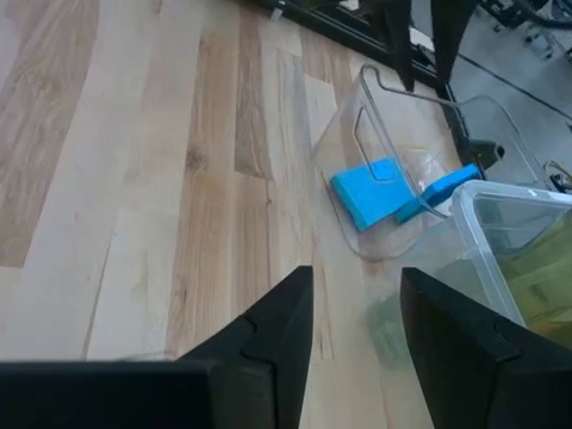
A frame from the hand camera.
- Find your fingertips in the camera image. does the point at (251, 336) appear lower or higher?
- In the camera image, the point at (251, 336) appears lower than the fingertips.
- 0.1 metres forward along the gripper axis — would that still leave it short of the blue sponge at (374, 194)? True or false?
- True
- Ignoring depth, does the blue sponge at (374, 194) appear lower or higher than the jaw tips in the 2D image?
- In the 2D image, the blue sponge at (374, 194) appears higher than the jaw tips.
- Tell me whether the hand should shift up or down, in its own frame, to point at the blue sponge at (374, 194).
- It's down in the gripper's frame.
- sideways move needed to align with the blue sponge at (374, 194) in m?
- Maybe 0.049 metres to the right.
